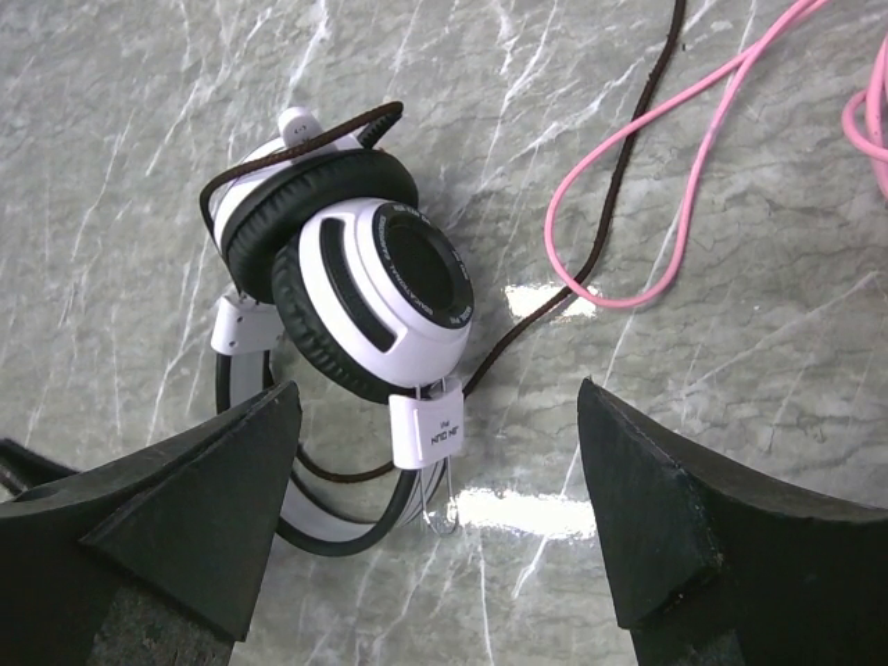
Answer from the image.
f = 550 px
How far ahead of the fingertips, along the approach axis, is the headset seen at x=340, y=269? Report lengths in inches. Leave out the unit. 3.2
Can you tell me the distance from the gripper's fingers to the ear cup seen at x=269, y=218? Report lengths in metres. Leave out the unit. 0.134
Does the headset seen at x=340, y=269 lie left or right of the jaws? left
